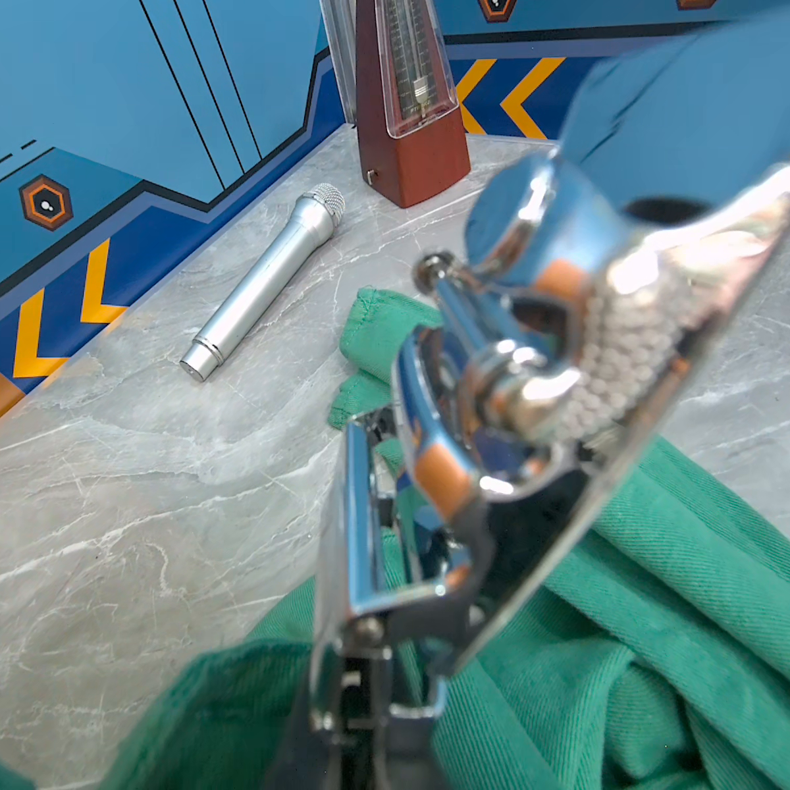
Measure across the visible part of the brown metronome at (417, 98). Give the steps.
True span ≈ 10.3 cm
Opposite edges: (355, 106), (455, 94)
Span in the image = √((455 - 355)² + (106 - 94)²) = 101 px
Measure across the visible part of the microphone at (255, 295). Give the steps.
True span ≈ 23.2 cm
Opposite edges: (195, 377), (336, 188)
Span in the image = √((336 - 195)² + (377 - 188)²) = 236 px
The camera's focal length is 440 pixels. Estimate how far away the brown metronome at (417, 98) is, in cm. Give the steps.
Depth = focal length × true span / span in the image = 440 × 10.3 / 101 = 44.9 cm
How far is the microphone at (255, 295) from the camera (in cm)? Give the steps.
Depth = focal length × true span / span in the image = 440 × 23.2 / 236 = 43.3 cm
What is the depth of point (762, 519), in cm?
21.6
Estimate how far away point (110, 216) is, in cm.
48.1
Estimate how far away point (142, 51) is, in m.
0.456
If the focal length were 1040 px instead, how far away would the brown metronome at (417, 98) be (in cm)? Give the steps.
Depth = focal length × true span / span in the image = 1040 × 10.3 / 101 = 106.1 cm
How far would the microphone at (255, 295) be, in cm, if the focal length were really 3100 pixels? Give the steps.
Depth = focal length × true span / span in the image = 3100 × 23.2 / 236 = 304.7 cm
